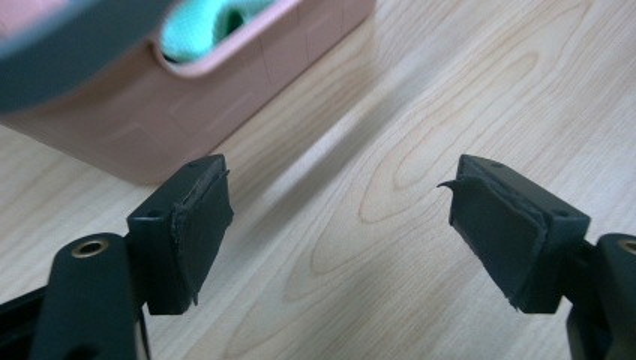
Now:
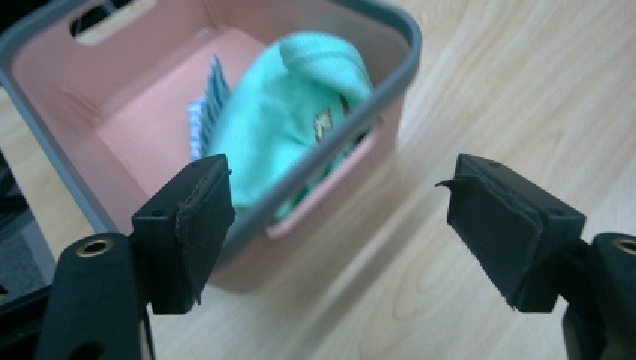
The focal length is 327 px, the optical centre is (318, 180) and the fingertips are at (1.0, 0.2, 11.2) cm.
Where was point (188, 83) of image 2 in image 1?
out of view
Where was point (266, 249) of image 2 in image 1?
[168, 96]
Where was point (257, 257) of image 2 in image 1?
[158, 114]
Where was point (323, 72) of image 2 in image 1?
out of view
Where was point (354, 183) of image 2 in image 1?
[318, 51]
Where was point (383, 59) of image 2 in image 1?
out of view
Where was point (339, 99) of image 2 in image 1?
out of view
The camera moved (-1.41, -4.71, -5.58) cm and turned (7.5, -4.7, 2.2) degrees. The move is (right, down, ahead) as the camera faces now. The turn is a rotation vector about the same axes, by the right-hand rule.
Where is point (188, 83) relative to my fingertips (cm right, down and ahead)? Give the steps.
Match in image 1: out of view, so can't triangulate
Depth by eye ≈ 31.8 cm
Right of the camera = (x - centre x) * depth / focal length = (188 - 318) * 31.8 / 327 = -12.6 cm
Down from the camera = (y - centre y) * depth / focal length = (83 - 180) * 31.8 / 327 = -9.4 cm
Offset = (right, down, depth) - fingertips = (-12.6, -9.4, 31.8) - (1.0, 0.2, 11.2) = (-13.6, -9.6, 20.6) cm
Would closing now pinch that exact spot? no
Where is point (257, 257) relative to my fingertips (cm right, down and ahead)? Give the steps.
Match in image 1: (158, 114)
Lens distortion: small
With the camera's turn undone = (158, 114) rotated by (-7.5, 4.7, -2.2) degrees = (191, 165)
Parallax in y = 165 - 257 = -92 px
Pixels from centre = 165 - 180 = -15 px
Depth = (focal length * move down - pixels from centre * move ahead) / parallax = (327 * (-4.71) - (-15) * (-5.58)) / (-92) = (-1540.17 - 83.7) / (-92) = -1623.87 / (-92) = 17.7 cm
Right of the camera = (x - centre x) * depth / focal length = (257 - 318) * 17.7 / 327 = -3.3 cm
Down from the camera = (y - centre y) * depth / focal length = (257 - 180) * 17.7 / 327 = 4.2 cm
Offset = (right, down, depth) - fingertips = (-3.3, 4.2, 17.7) - (1.0, 0.2, 11.2) = (-4.3, 4.0, 6.5) cm
Would closing now pinch that exact spot? no
